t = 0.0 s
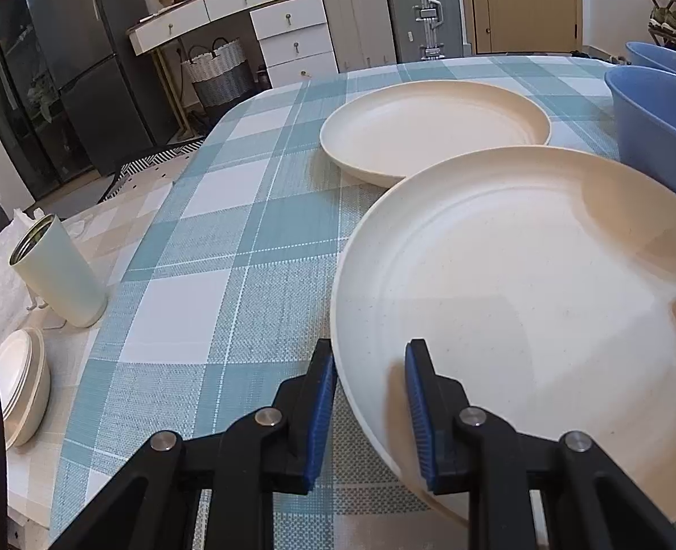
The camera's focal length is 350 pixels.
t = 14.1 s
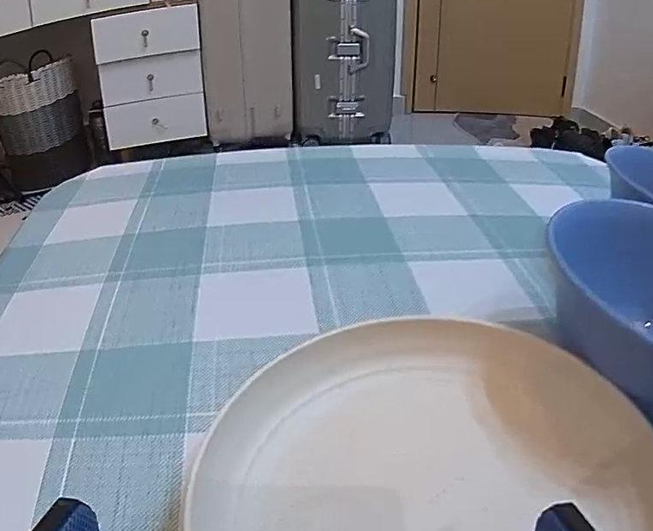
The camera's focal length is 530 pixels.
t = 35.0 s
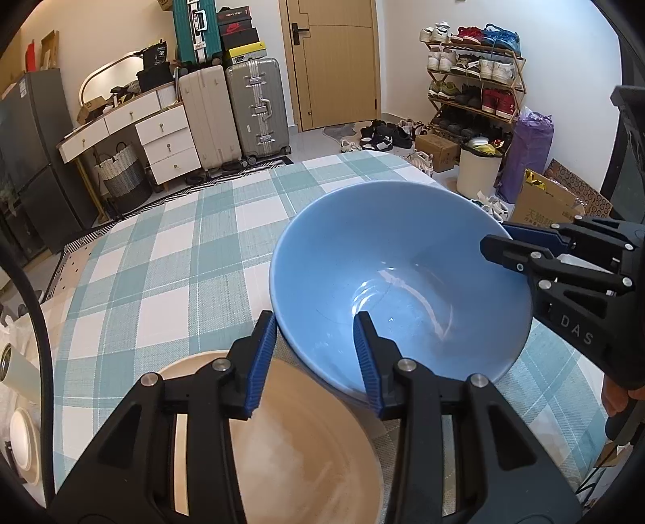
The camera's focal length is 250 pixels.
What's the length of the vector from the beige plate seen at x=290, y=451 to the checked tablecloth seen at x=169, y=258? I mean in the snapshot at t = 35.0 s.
36.7 cm
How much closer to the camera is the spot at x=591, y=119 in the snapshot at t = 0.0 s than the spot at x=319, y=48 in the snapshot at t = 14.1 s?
183.9 cm
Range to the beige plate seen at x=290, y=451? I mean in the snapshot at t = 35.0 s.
16.0 cm
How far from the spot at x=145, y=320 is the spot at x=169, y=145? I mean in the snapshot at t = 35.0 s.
198.9 cm
